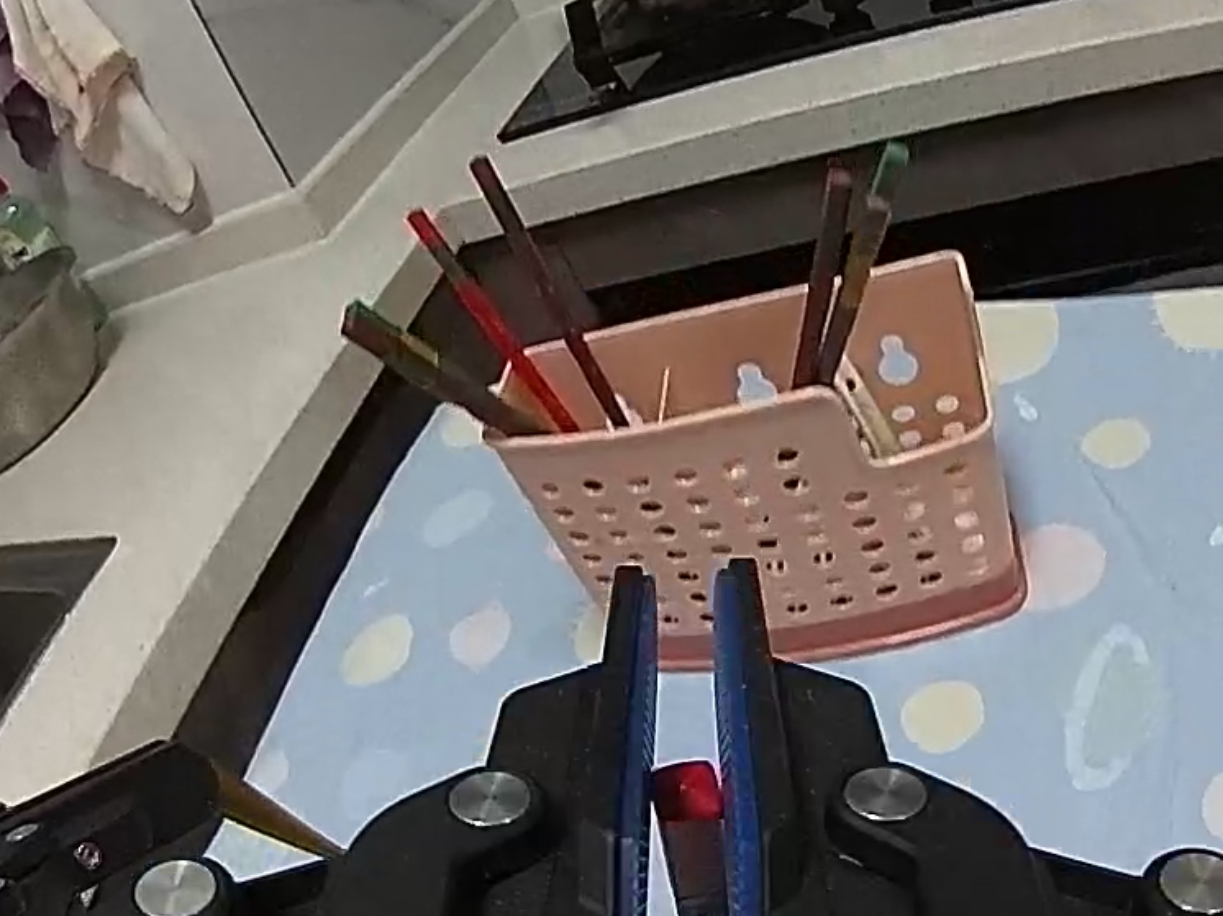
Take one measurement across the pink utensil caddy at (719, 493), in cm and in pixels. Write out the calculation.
Actual span ≈ 17.7 cm
Edge pixels: (551, 532), (994, 431)
Apparent span = √((994 - 551)² + (532 - 431)²) = 454 px
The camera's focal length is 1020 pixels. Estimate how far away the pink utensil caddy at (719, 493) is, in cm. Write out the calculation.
Distance from the camera = focal length × actual span / apparent span = 1020 × 17.7 / 454 = 39.8 cm
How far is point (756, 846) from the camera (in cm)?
7.3
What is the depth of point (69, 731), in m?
0.45
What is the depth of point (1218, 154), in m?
0.71
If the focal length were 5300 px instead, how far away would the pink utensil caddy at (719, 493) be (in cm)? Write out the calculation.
Distance from the camera = focal length × actual span / apparent span = 5300 × 17.7 / 454 = 206.6 cm
